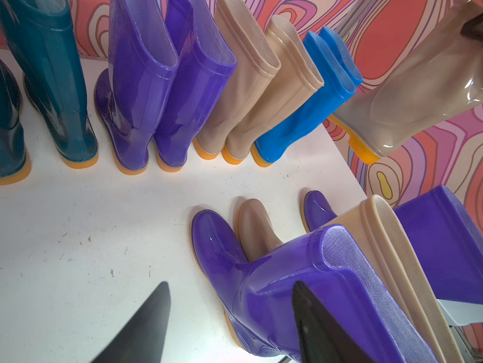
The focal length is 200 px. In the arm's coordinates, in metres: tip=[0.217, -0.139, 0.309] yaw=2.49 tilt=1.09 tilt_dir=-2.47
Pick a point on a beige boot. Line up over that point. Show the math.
Beige boot: pixel (297, 81)
Spot straight below the gripper: (151, 310)
Gap right in the picture: about 0.140 m
Gap up in the picture: about 0.298 m
Picture right, in the arm's axes = (cos(yaw), sin(yaw)) = (cos(2.49), sin(2.49)) = (-0.795, 0.606)
Picture up, in the arm's axes = (-sin(yaw), cos(yaw)) = (-0.606, -0.795)
Move = gap right * picture right + gap up * picture up = 0.140 * (-0.795, 0.606) + 0.298 * (-0.606, -0.795) = (-0.292, -0.152) m
Target = tip + move = (0.217, -0.139) + (-0.292, -0.152) = (-0.075, -0.291) m
Length of the move = sqrt((-0.292)^2 + (-0.152)^2) = 0.329 m
Lined up already (within 0.02 m)? 0.329 >= 0.02, so no
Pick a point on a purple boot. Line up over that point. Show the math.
Purple boot: pixel (132, 87)
Spot straight below the gripper: (151, 310)
Gap right in the picture: about -0.086 m
Gap up in the picture: about 0.192 m
Picture right, in the arm's axes = (cos(yaw), sin(yaw)) = (cos(2.49), sin(2.49)) = (-0.795, 0.606)
Picture up, in the arm's axes = (-sin(yaw), cos(yaw)) = (-0.606, -0.795)
Move = gap right * picture right + gap up * picture up = -0.086 * (-0.795, 0.606) + 0.192 * (-0.606, -0.795) = (-0.048, -0.205) m
Target = tip + move = (0.217, -0.139) + (-0.048, -0.205) = (0.169, -0.344) m
Length of the move = sqrt((-0.048)^2 + (-0.205)^2) = 0.211 m
Lined up already (within 0.02 m)? 0.211 >= 0.02, so no
